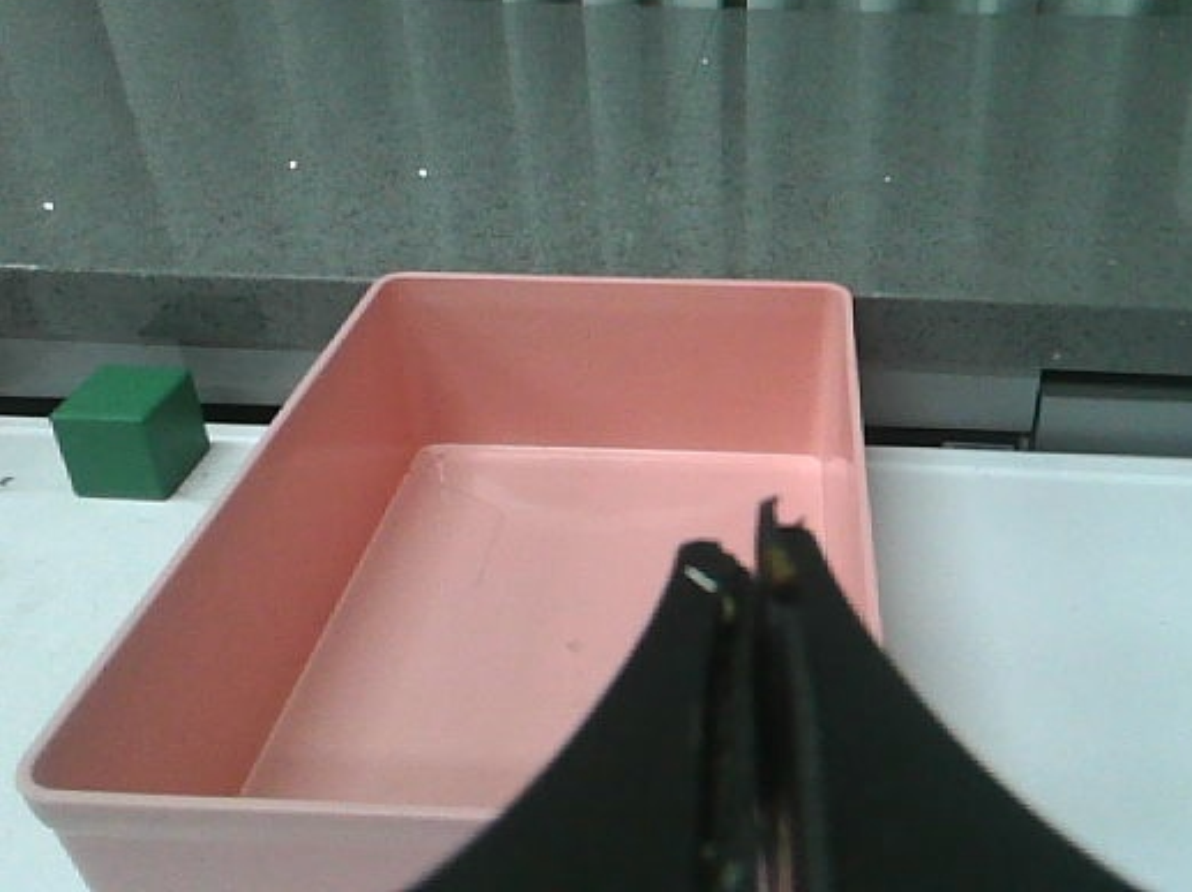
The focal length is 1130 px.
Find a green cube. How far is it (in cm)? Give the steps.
Position in the image: (127, 429)
Opposite edges: (129, 367), (129, 496)
Apparent size = 496 − 367 = 129 px
True size ≈ 6.6 cm
Distance = focal length × true size ÷ apparent size = 1130 × 6.6 ÷ 129 = 57.8 cm
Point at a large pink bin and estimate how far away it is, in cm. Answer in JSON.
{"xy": [425, 579], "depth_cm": 52.1}
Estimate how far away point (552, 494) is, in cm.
57.9
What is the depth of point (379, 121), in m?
0.820
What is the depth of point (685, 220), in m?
0.673
